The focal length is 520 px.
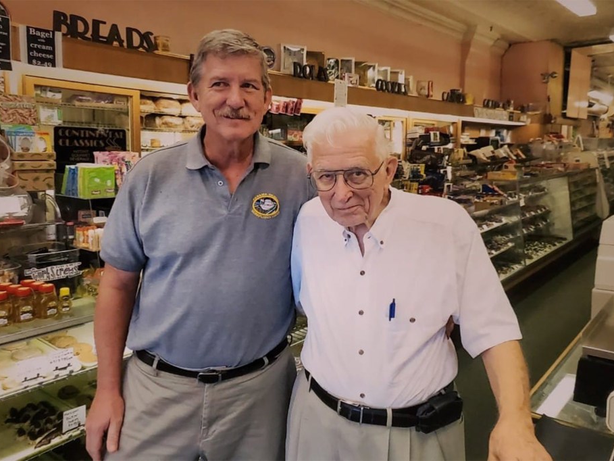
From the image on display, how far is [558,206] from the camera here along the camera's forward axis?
8333mm

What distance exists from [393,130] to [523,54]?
248 inches

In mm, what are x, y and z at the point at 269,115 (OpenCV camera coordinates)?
(-399, -1218, 5490)

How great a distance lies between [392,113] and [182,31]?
3.21 meters

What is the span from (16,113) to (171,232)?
154cm

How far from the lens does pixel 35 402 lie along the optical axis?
2.70 meters

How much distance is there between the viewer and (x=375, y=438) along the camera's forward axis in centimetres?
150

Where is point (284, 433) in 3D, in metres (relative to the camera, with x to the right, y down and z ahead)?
(-0.08, 0.73, 1.87)

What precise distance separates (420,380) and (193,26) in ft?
16.7

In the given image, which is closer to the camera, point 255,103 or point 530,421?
point 530,421

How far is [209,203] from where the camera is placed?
1754mm

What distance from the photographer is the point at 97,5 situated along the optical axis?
4.76 meters

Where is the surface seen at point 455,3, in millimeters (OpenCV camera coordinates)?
(2513, -3832, 8709)

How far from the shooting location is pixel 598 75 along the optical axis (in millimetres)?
15944

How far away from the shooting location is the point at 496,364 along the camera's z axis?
1433 millimetres

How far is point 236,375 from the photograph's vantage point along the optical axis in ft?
5.77

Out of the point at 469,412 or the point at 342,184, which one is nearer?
the point at 342,184

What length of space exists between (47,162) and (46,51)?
104 cm

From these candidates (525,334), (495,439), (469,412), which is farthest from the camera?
(525,334)

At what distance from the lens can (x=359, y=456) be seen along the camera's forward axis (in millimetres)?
1528

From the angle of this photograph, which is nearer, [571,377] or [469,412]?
[571,377]

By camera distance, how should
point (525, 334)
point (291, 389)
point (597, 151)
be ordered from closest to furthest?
point (291, 389) → point (525, 334) → point (597, 151)

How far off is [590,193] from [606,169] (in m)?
1.68
